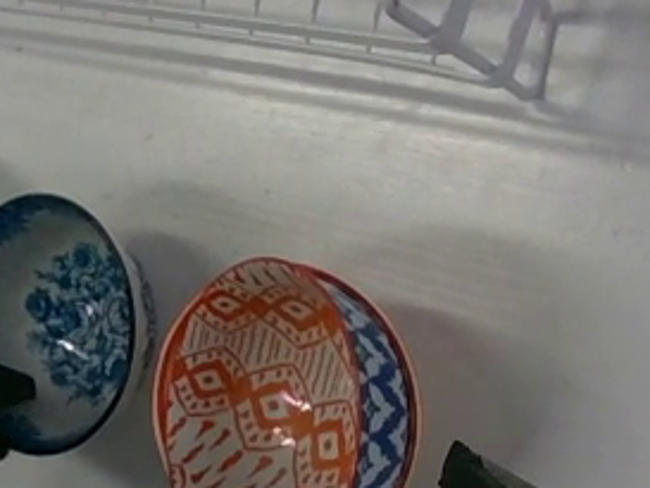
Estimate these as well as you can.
Of the surface at column 113, row 436 and the surface at column 589, row 198, is the latter farther from the camera?
=> No
Could you work out the distance between the surface at column 189, row 236 and the surface at column 384, row 222?
=> 9.9 centimetres
Which one is closer to the lens, the surface at column 184, row 217 or the surface at column 627, row 322, in this image?
=> The surface at column 627, row 322
